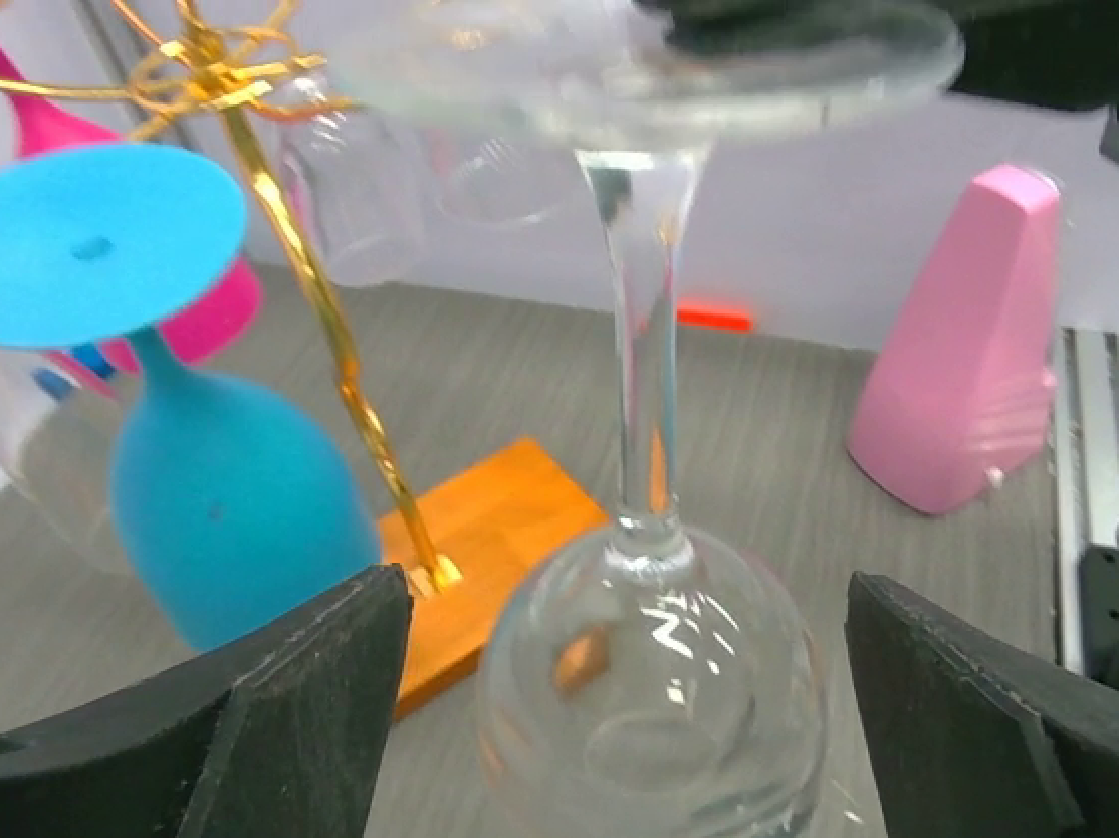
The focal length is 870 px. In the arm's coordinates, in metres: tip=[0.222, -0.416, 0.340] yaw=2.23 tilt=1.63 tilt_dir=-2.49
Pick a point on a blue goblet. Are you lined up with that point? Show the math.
Blue goblet: pixel (69, 252)
Spot straight below the gripper: (622, 591)
Offset right in the image: about -0.135 m
Offset up in the image: about 0.097 m
Image right, in the arm's axes = (cos(yaw), sin(yaw)) = (cos(2.23), sin(2.23)) = (-0.612, 0.790)
Image up, in the arm's axes = (-sin(yaw), cos(yaw)) = (-0.790, -0.612)
Move = offset right * image right + offset up * image up = -0.135 * (-0.612, 0.790) + 0.097 * (-0.790, -0.612) = (0.006, -0.166) m
New position = tip + move = (0.222, -0.416) + (0.006, -0.166) = (0.228, -0.582) m
Length of the move = sqrt(0.006^2 + (-0.166)^2) = 0.166 m
Lined up (within 0.02 m)? 0.166 >= 0.02, so no
